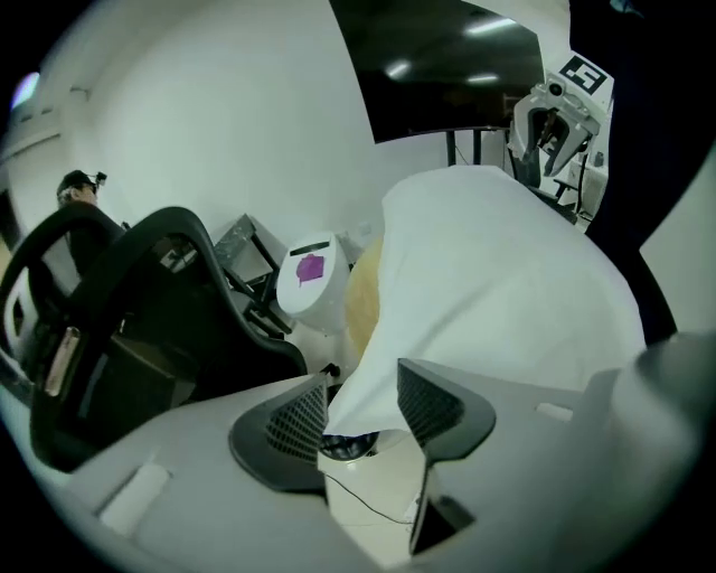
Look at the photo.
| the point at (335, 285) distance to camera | 92 centimetres |
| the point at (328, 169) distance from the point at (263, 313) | 103 centimetres |
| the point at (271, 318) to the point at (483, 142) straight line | 203 centimetres |
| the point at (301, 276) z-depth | 91 centimetres |
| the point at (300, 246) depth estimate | 109 centimetres |
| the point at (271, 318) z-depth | 107 centimetres |
